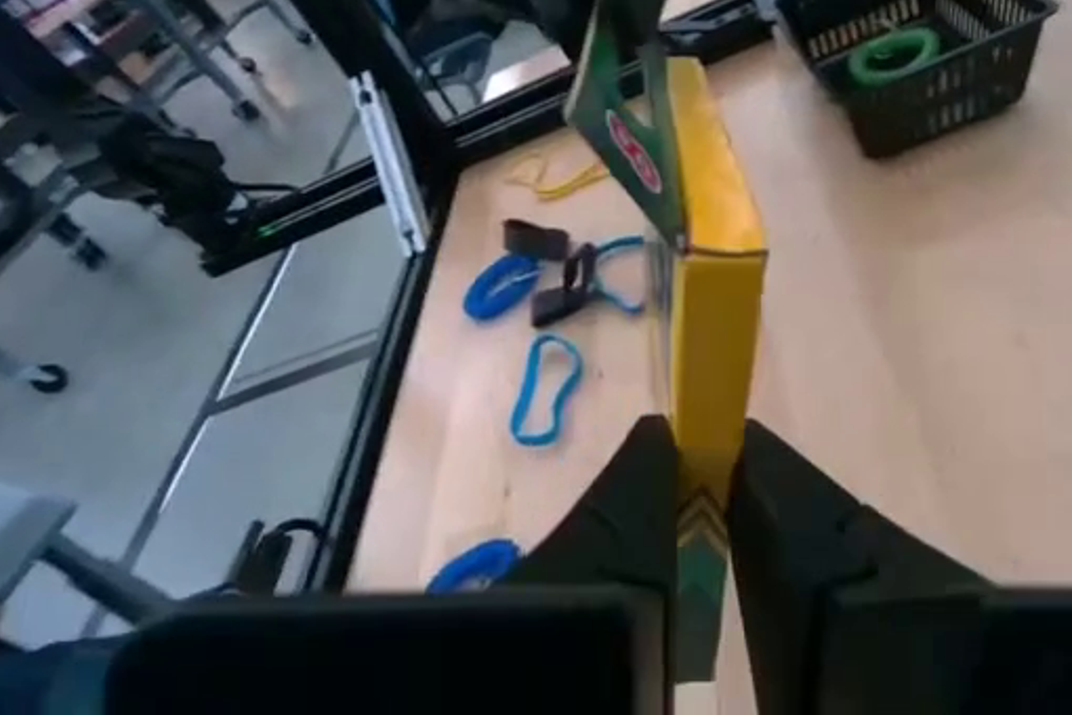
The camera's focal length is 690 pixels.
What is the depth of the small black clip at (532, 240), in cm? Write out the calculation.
Real size ~ 4.4 cm
Opposite edges: (504, 234), (568, 249)
Size in the image = sqrt((568 - 504)**2 + (249 - 234)**2) = 66 px
Depth = focal length * real size / size in the image = 690 * 4.4 / 66 = 46.0 cm
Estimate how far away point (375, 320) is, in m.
2.197
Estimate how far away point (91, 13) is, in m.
4.056
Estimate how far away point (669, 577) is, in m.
0.061
